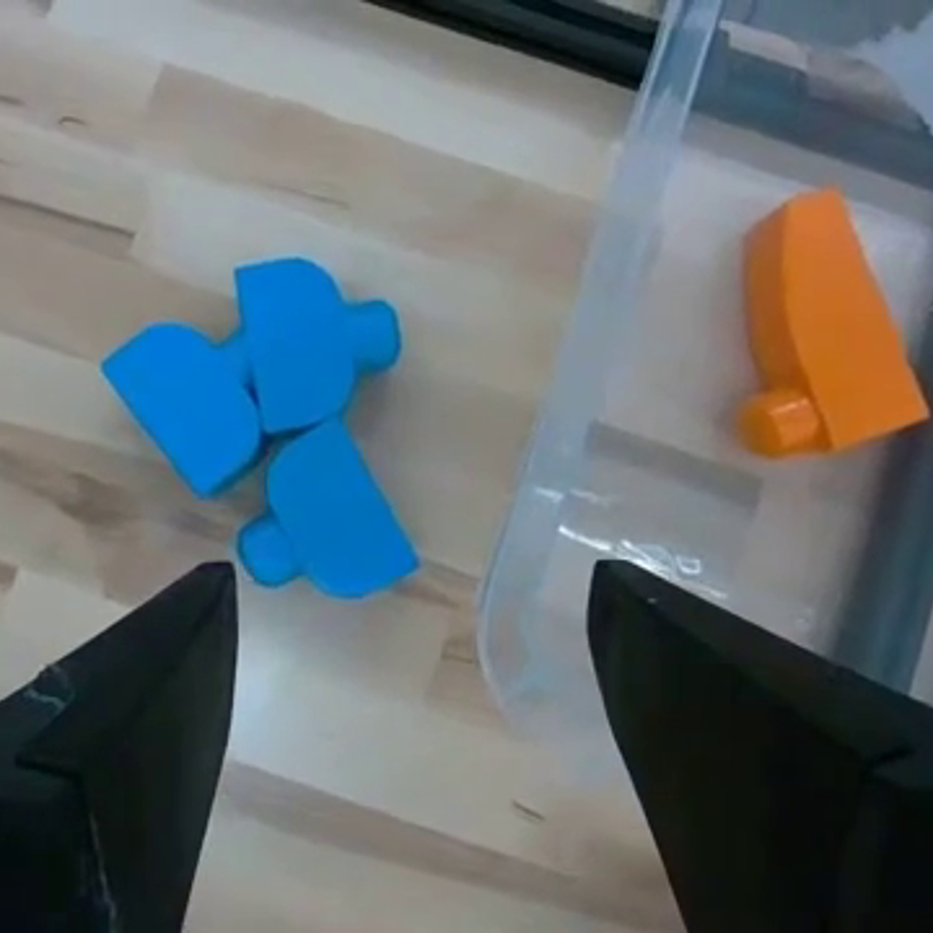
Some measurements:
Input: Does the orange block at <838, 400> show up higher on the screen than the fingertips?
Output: Yes
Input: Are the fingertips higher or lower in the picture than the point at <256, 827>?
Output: Higher
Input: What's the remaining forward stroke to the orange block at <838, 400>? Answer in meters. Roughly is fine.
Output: 0.21 m
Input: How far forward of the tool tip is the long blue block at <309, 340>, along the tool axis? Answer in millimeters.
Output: 217 mm
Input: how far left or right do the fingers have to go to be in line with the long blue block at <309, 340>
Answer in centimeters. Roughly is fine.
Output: 3 cm left
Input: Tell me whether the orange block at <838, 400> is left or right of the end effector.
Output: Right
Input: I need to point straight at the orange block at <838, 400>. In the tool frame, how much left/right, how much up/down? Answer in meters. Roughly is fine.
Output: 0.17 m right, 0.03 m down
